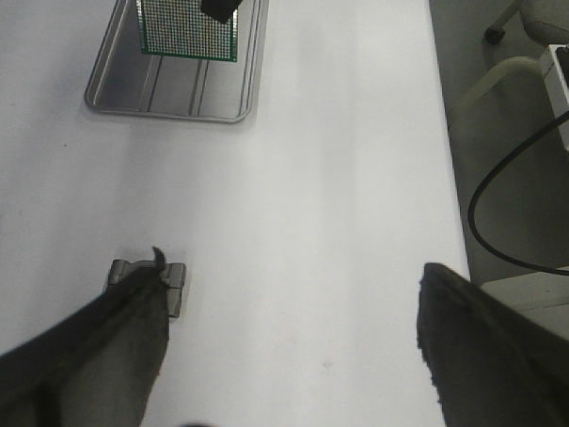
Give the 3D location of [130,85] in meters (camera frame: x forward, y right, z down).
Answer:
(0.424, -0.142, -0.119)

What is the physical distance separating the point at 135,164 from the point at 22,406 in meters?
0.348

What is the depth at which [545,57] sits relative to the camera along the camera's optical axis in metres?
0.486

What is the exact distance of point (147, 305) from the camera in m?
0.100

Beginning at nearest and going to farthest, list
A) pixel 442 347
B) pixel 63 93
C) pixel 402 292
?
pixel 442 347
pixel 402 292
pixel 63 93

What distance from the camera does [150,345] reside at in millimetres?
103

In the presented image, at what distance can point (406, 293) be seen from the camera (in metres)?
0.353

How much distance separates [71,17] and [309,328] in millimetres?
384

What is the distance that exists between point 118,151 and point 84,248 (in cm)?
8.9

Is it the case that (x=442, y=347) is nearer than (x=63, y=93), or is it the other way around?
(x=442, y=347)

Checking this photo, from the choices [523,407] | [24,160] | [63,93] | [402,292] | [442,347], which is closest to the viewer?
[523,407]

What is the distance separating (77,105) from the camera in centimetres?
41.3

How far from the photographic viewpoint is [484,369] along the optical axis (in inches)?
3.25

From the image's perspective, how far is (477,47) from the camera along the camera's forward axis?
1442mm

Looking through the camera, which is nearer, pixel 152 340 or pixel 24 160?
pixel 152 340

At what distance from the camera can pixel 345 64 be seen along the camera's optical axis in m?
0.451

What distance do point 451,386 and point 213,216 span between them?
29.3 cm

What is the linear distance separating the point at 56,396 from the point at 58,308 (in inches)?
11.80

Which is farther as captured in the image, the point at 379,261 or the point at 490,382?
the point at 379,261

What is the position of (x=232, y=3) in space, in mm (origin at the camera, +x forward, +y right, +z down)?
(346, -39, -160)

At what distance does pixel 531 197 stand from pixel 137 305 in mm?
1333

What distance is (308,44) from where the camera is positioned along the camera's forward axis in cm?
46.0

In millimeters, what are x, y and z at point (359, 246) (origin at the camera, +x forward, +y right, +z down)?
(368, 60, 26)
